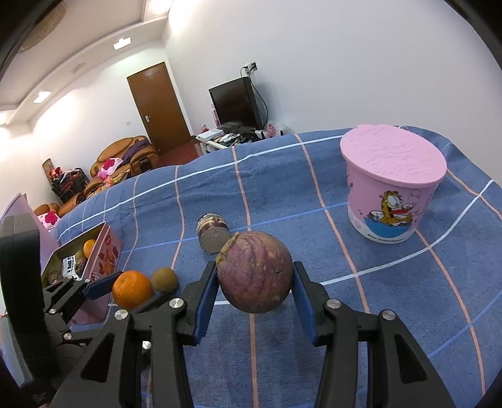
[request] Were both items moved onto the same ray from the camera without changing their distances, which would be the occluded one, the small brown kiwi-like fruit near (164,279) or the purple-brown round fruit near (253,262)?
a: the small brown kiwi-like fruit b: the purple-brown round fruit
[reply] a: the small brown kiwi-like fruit
[request] If someone behind the camera can't find the lid, should I say check to the left or right of the purple-brown round fruit near (253,262)?
a: right b: left
[reply] a: right
[request] To stack the small brown kiwi-like fruit near (164,279) on top of the lid, which way across the picture must the small brown kiwi-like fruit near (164,279) be moved, right or left?
a: left b: right
[reply] b: right
[request] To spot the small brown kiwi-like fruit near (164,279) near the end of an edge-to-edge sweep of the photo, should the sweep begin at the left or right edge?
a: right b: left
[reply] a: right
[request] If the picture were flipped upside down, would the lid be above the purple-brown round fruit near (253,262)?
a: no b: yes
[reply] a: no
[request] Compared with the purple-brown round fruit near (253,262), does the small brown kiwi-like fruit near (164,279) need the focus ring turned more toward infinity?
a: yes b: no
[reply] a: yes
